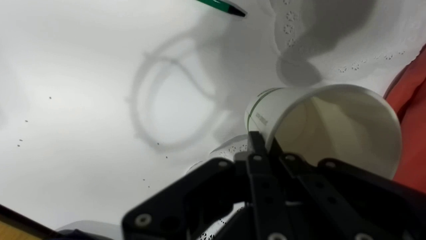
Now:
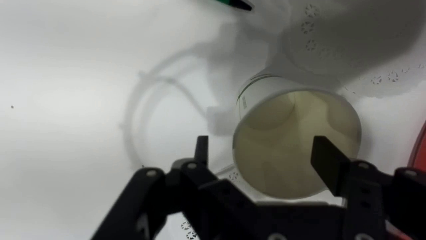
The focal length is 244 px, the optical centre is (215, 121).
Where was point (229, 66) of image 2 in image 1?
[227, 60]
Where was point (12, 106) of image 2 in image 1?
[50, 97]
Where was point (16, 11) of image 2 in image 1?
[56, 20]
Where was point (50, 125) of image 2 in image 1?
[82, 112]
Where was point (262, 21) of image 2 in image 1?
[253, 25]
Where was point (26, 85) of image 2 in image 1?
[62, 80]
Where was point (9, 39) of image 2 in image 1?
[49, 43]
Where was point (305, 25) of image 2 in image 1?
[286, 27]
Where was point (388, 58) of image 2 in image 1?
[351, 51]
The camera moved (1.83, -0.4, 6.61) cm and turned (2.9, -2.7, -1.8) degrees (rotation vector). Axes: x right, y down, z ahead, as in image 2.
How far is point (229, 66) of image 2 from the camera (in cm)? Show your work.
Same point in image 1: (227, 60)
Lens distortion: small
Without the rotation = (227, 60) rotated by (-2.9, 2.7, 1.8) degrees = (240, 73)
Parallax in x = 240 − 229 = 11 px
Pixels from centre = 240 − 215 = 25 px
Depth = (focal length × move right − pixels from centre × move ahead) ÷ parallax = (244 × 1.83 − 25 × 6.61) ÷ 11 = (446.52 − 165.25) ÷ 11 = 281.27 ÷ 11 = 25.6 cm
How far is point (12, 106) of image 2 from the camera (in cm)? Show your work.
Same point in image 1: (50, 97)
Lens distortion: small
Without the rotation = (50, 97) rotated by (-2.9, 2.7, 1.8) degrees = (67, 105)
Parallax in x = 67 − 12 = 55 px
Pixels from centre = 67 − 215 = -148 px
Depth = (focal length × move right − pixels from centre × move ahead) ÷ parallax = (244 × 1.83 − (-148) × 6.61) ÷ 55 = (446.52 − (-978.28)) ÷ 55 = 1424.8 ÷ 55 = 25.9 cm
